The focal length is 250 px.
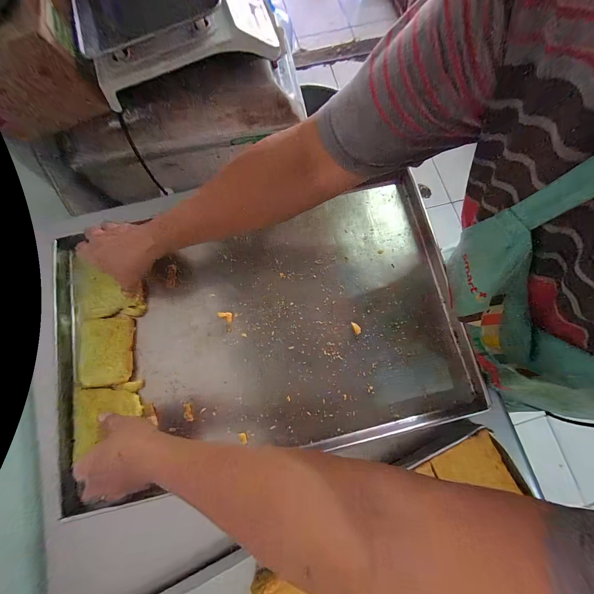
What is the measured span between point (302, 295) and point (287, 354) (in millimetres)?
99

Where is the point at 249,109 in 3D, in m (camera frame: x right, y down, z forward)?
(-0.106, -0.422, 0.565)

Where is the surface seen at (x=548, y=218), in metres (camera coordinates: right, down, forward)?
(0.185, -0.058, 0.184)

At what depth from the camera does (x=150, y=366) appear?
15.40 inches

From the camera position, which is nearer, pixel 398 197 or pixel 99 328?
pixel 99 328

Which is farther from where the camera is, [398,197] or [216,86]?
[216,86]

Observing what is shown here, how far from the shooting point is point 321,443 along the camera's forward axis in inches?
14.36

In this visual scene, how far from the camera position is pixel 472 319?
12.57 inches

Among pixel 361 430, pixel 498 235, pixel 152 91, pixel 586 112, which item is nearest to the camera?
pixel 586 112

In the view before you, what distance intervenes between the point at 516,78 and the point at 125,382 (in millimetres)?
517

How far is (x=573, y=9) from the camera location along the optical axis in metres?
0.12

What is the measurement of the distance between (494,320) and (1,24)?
81.7 cm

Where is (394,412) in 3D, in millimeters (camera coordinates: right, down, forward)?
(146, 174, 377)

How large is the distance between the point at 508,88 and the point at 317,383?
0.36m

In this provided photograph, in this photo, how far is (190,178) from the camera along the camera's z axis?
712 mm

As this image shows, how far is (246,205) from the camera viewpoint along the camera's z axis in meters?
0.30

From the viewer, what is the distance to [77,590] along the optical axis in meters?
0.34

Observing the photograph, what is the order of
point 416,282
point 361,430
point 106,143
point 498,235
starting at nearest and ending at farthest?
point 498,235
point 361,430
point 416,282
point 106,143

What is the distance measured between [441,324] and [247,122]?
606 mm

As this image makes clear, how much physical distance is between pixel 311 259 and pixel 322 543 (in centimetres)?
34.5

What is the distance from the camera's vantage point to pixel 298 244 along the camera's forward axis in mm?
425

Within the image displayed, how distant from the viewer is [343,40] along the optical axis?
1.75 m

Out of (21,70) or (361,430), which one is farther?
(21,70)
